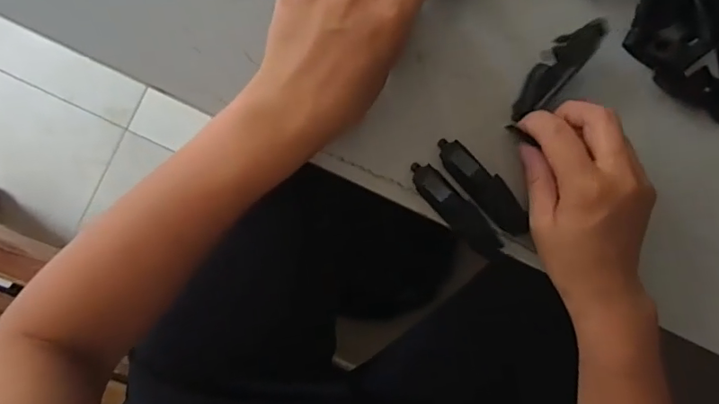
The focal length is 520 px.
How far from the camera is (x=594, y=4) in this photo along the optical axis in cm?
36.2

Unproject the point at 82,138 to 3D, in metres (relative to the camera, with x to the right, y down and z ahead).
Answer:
(-0.466, -0.106, 0.869)

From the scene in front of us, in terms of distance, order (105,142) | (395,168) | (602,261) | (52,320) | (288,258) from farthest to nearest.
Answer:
(105,142), (288,258), (395,168), (602,261), (52,320)

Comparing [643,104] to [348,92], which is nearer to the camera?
[348,92]

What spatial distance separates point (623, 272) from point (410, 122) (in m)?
0.162

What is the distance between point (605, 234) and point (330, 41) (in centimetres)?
19.3

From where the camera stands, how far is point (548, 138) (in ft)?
0.991

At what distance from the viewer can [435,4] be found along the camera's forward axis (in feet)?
1.137

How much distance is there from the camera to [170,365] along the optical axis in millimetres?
450

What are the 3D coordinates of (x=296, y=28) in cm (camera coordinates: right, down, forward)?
(-3.4, -9.4, 28.0)

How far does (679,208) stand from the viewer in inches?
14.68

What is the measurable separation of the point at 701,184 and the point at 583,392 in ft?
0.558

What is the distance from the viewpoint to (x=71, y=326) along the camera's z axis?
264mm

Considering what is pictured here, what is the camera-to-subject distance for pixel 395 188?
0.349 metres

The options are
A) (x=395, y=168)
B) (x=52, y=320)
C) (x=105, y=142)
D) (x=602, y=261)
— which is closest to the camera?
(x=52, y=320)

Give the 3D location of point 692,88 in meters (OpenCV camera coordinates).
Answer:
(0.237, -0.081, 0.368)

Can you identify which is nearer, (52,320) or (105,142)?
(52,320)

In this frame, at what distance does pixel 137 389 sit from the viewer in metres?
0.463

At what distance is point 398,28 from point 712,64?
24.9 centimetres

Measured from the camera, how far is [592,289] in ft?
1.021

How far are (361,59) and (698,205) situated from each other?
0.270 meters

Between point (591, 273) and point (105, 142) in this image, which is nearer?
point (591, 273)

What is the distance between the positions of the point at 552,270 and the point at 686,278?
0.413 feet
